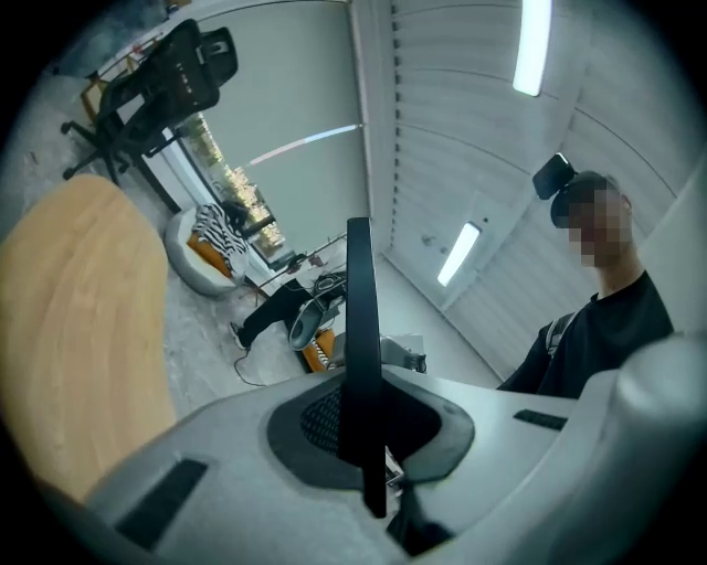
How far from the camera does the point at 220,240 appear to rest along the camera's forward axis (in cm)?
136.5

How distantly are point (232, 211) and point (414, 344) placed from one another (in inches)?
90.02

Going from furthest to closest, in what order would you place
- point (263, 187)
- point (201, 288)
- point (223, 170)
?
point (263, 187) > point (223, 170) > point (201, 288)

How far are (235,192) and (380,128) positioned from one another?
7.054 ft

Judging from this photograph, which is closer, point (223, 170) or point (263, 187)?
point (223, 170)

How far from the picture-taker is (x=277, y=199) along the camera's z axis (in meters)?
2.071

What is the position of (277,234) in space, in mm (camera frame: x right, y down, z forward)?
(-1257, -781, 2460)

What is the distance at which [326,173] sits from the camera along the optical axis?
2.182m

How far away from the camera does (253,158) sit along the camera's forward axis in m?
1.519

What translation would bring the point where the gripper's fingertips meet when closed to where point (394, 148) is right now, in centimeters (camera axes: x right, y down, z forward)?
(58.7, -216.6, 204.4)

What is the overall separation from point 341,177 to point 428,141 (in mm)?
1347

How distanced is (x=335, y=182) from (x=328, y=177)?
0.503ft

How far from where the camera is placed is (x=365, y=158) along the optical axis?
2268 mm

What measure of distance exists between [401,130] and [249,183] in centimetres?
220.1

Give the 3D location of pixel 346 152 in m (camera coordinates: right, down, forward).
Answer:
(-0.153, -1.929, 2.089)

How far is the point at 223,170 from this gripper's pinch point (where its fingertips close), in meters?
2.459

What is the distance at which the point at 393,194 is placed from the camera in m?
2.874

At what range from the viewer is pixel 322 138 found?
1766mm

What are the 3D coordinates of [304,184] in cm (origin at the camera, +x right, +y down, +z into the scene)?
(-75.0, -141.6, 213.1)

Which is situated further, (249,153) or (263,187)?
(263,187)

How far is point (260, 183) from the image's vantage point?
70.35 inches

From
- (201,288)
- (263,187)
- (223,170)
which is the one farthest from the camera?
(263,187)

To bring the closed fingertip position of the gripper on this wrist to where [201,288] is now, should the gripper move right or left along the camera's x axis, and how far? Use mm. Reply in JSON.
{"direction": "left", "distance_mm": 1356}

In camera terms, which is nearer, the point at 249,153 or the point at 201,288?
the point at 201,288

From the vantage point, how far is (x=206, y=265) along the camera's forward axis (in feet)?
3.901

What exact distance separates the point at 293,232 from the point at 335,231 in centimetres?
80.6
